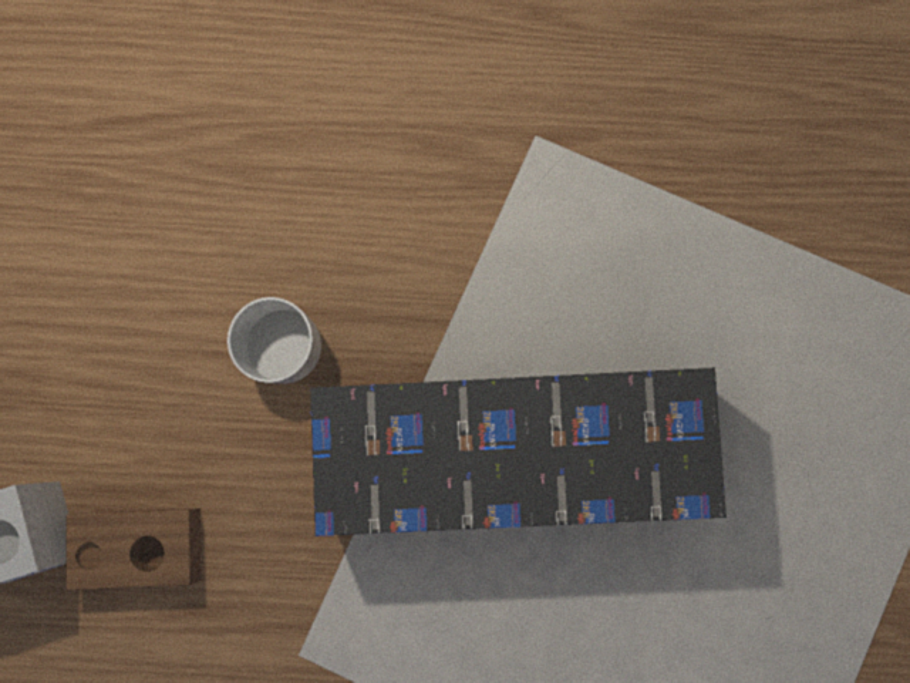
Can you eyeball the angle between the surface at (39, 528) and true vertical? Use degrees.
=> 0
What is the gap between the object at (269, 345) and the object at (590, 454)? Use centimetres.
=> 1.9
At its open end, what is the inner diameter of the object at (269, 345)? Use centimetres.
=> 5.4
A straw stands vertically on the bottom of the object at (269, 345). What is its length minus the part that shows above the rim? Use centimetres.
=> 4.1
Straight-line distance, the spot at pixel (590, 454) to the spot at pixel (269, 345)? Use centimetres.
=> 24.1
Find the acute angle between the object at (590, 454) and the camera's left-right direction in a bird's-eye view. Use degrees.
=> 3
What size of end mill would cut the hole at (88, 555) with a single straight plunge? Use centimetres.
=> 1.8
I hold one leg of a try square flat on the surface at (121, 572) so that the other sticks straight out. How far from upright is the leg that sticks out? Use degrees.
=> 0
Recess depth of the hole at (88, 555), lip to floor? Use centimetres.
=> 0.6
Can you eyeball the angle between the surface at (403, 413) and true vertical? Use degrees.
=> 90
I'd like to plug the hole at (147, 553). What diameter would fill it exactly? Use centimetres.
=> 2.4
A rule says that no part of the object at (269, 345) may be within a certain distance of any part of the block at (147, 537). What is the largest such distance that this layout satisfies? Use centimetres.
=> 9.9
